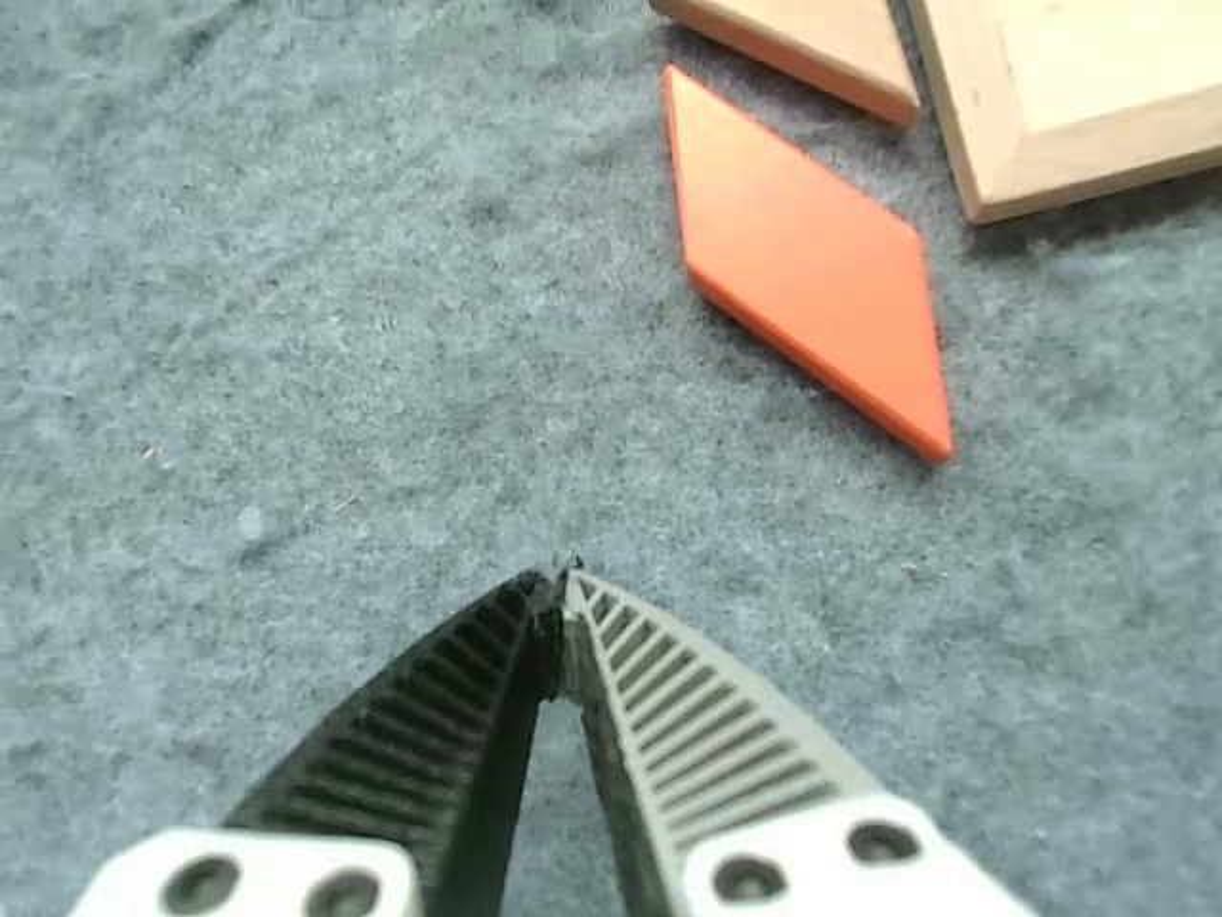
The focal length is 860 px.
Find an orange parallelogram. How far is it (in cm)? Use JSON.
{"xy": [812, 258], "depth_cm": 13.0}
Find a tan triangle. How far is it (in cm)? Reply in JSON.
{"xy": [802, 39], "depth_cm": 13.4}
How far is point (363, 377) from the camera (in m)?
0.150
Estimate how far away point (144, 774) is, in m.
0.149
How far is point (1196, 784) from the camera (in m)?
0.122
